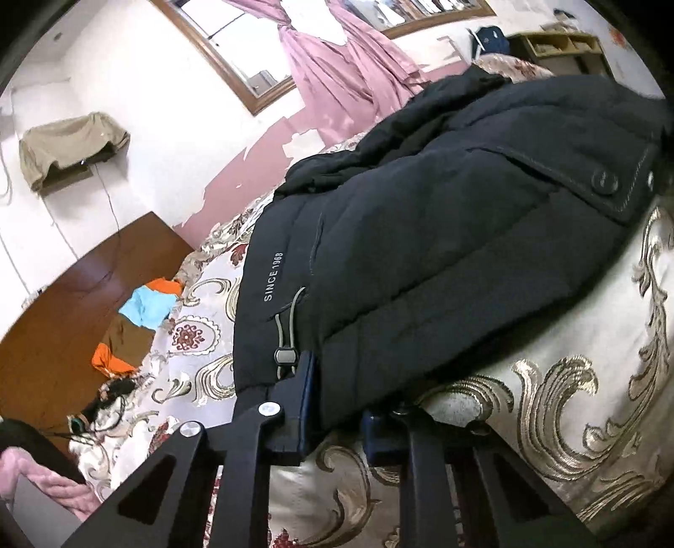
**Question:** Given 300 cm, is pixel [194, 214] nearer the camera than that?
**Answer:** Yes

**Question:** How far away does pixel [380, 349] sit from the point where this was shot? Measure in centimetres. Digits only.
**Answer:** 8.9

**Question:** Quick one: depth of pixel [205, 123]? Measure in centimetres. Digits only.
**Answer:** 115.3

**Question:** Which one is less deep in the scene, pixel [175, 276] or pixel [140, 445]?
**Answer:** pixel [140, 445]

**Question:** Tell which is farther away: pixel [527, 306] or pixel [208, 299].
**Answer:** pixel [208, 299]

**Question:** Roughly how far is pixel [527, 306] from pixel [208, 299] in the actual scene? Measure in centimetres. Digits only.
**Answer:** 29.9

